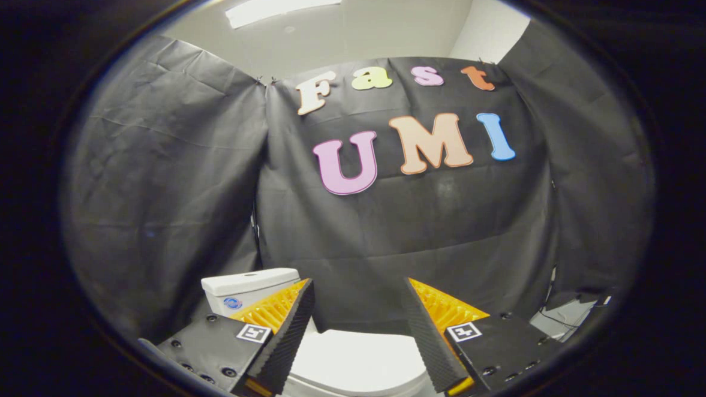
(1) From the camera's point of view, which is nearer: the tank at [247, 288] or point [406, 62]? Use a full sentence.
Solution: Depth-wise, of the tank at [247, 288] and point [406, 62], the nearer is the tank at [247, 288].
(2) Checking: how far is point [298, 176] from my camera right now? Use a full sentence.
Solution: Measured from the camera, point [298, 176] is 34.8 in away.
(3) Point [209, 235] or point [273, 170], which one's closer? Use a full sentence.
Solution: The nearer to the camera, of point [273, 170] and point [209, 235], is point [209, 235].
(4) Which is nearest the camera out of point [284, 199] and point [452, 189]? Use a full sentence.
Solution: In the comparison between point [284, 199] and point [452, 189], the closer to the camera is point [452, 189].
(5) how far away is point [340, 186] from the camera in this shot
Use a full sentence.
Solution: From the lens, point [340, 186] is about 32.9 in away.
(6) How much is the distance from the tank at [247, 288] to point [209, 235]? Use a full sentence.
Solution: Going straight from the tank at [247, 288] to point [209, 235] covers 12.7 in.
